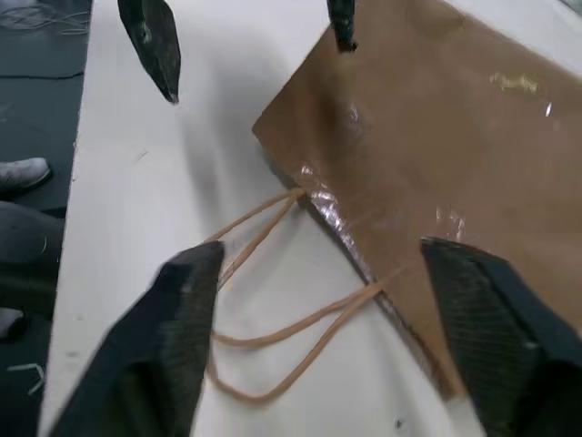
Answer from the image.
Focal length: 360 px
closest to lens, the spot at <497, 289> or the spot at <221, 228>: The spot at <497, 289>.
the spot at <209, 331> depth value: 0.084 m.
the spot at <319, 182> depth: 0.199 m.
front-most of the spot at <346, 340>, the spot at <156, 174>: The spot at <346, 340>.
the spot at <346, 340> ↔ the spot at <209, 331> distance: 0.096 m.
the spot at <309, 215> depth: 0.199 m.
